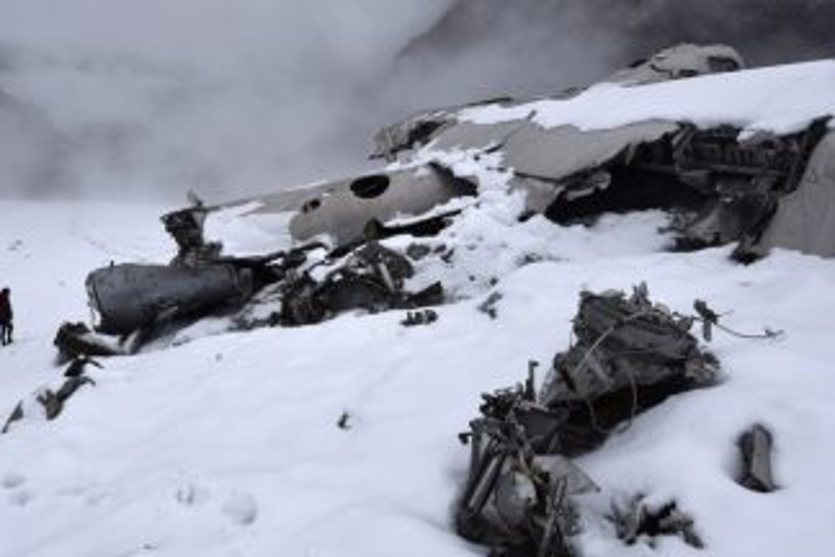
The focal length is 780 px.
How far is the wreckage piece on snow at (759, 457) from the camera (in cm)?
403.5
